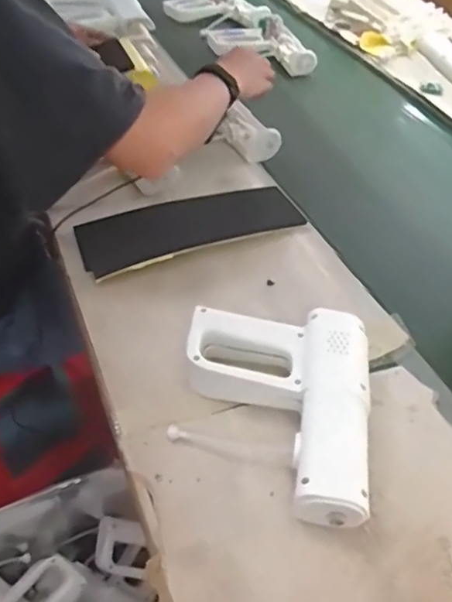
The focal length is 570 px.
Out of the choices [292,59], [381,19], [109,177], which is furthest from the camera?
[381,19]

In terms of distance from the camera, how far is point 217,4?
1.56 m

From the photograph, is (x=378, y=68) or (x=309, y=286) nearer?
(x=309, y=286)

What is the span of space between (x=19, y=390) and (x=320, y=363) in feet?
3.31

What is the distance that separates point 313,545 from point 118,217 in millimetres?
508

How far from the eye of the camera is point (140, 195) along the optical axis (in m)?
0.86

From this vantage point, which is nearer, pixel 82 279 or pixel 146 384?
pixel 146 384

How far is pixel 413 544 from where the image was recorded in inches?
19.25

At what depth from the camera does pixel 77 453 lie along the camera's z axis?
1234 millimetres

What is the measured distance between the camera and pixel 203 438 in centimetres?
55.4

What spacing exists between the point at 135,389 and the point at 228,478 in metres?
0.14

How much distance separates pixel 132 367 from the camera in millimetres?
625

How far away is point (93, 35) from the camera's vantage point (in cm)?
100.0

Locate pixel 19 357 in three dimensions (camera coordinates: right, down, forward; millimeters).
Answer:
(-317, 86, 858)

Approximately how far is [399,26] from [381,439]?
1.18 metres

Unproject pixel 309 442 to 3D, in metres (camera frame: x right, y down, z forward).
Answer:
(0.074, 0.125, 0.500)

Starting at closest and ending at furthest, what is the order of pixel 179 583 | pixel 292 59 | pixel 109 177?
pixel 179 583 < pixel 109 177 < pixel 292 59

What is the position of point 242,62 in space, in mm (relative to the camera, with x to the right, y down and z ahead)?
(24, -353, 851)

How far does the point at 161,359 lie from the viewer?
63.0 centimetres

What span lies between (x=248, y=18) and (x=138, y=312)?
3.628ft

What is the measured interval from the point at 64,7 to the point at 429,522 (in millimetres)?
1258

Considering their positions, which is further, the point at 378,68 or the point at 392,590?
the point at 378,68

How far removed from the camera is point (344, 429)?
51.1 cm
